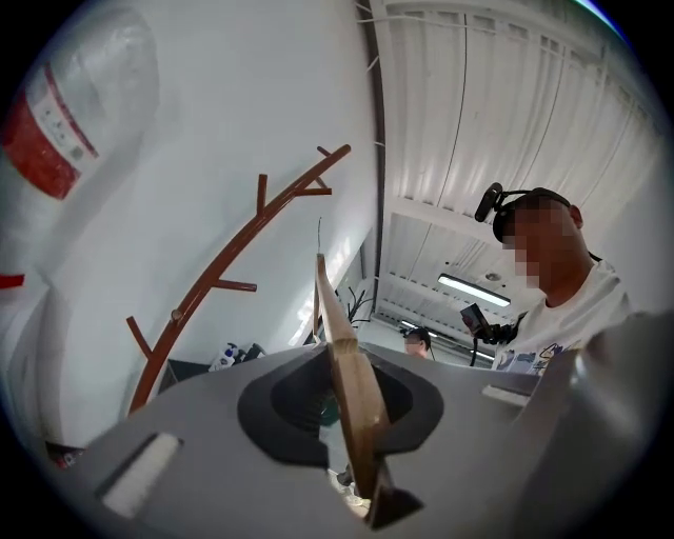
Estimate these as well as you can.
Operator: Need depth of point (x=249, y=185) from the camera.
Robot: 0.501 metres
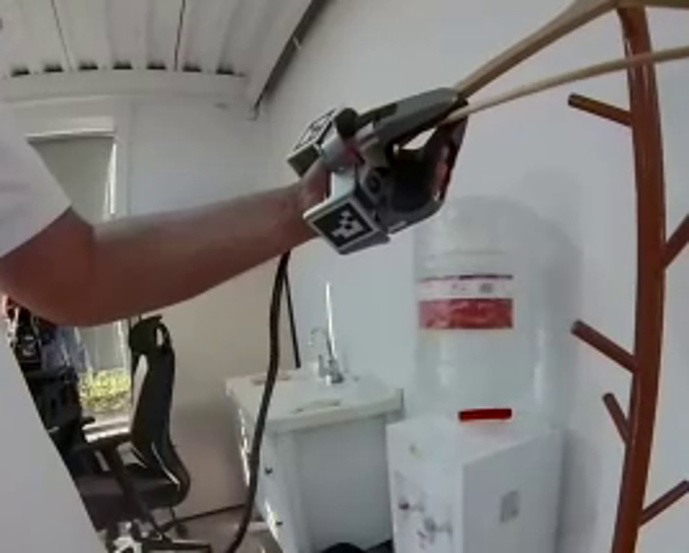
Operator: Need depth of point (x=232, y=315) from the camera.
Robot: 2.451 metres
